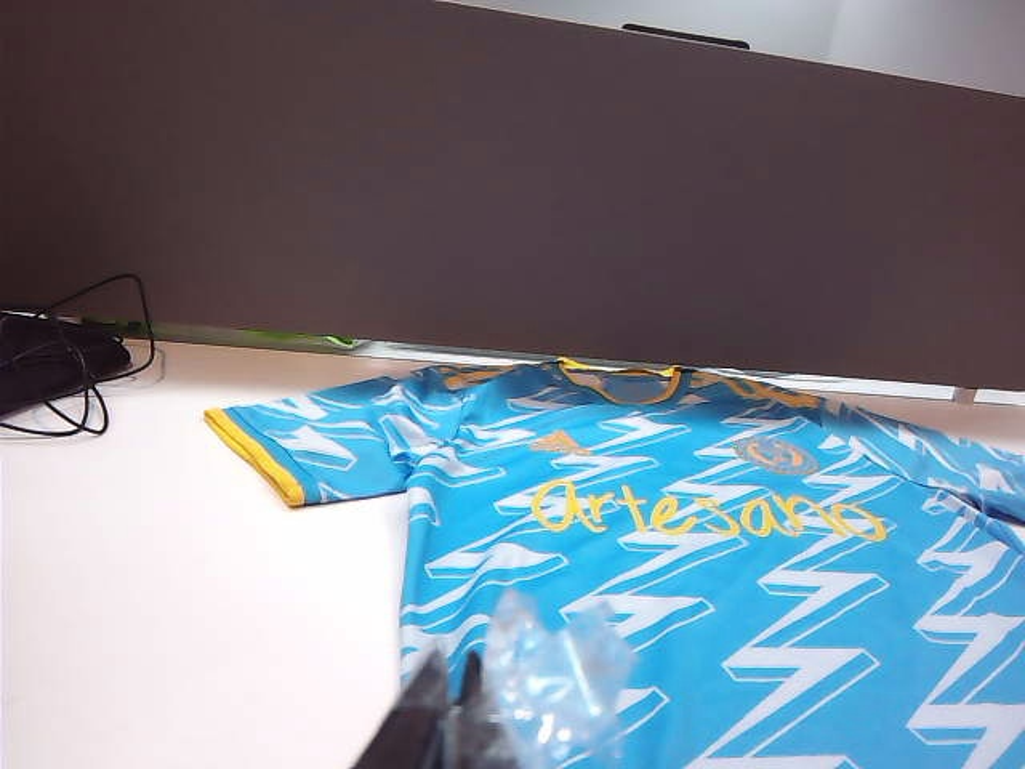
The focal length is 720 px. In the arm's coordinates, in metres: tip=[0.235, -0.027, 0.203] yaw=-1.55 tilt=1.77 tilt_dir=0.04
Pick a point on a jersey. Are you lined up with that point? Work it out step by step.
Jersey: pixel (803, 559)
Where the gripper would land, going straight down: below the picture
Offset right in the picture: about 0.214 m
Offset up in the picture: about 0.354 m
Picture right, in the arm's axes = (cos(yaw), sin(yaw)) = (cos(-1.55), sin(-1.55)) = (0.021, -1.000)
Picture up, in the arm's axes = (-sin(yaw), cos(yaw)) = (1.000, 0.021)
Move = offset right * picture right + offset up * picture up = 0.214 * (0.021, -1.000) + 0.354 * (1.000, 0.021) = (0.358, -0.207) m
New position = tip + move = (0.235, -0.027) + (0.358, -0.207) = (0.593, -0.234) m
Length of the move = sqrt(0.358^2 + (-0.207)^2) = 0.414 m
Lined up (within 0.02 m)? 0.414 >= 0.02, so no
